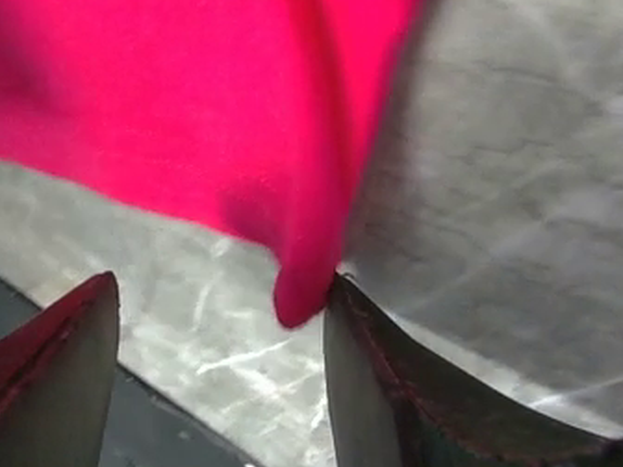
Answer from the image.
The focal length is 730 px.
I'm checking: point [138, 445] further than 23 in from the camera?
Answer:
no
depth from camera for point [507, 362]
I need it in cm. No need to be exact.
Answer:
roughly 14 cm
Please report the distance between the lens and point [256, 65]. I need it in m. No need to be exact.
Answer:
roughly 0.13 m
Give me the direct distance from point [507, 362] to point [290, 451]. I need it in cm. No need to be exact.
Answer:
roughly 10 cm
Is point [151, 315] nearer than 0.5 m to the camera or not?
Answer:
yes
